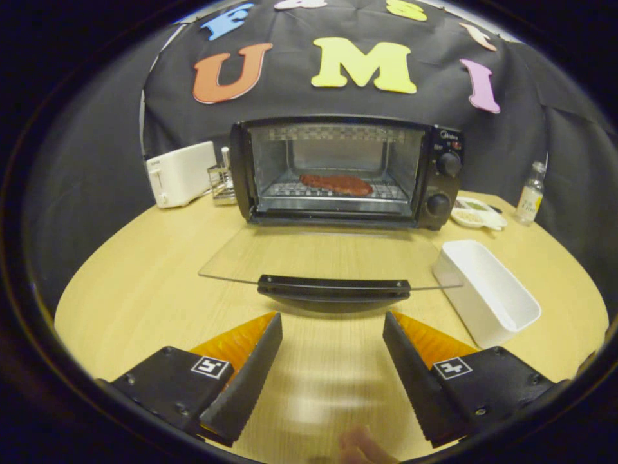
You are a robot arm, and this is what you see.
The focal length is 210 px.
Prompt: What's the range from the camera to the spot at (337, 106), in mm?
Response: 535 millimeters

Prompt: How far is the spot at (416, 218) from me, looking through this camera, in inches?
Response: 11.5 inches

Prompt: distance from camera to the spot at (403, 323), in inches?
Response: 4.4 inches

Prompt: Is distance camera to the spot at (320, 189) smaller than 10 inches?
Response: no

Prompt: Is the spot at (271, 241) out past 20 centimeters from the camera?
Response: yes

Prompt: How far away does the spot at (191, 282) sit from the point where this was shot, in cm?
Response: 23.1 centimeters

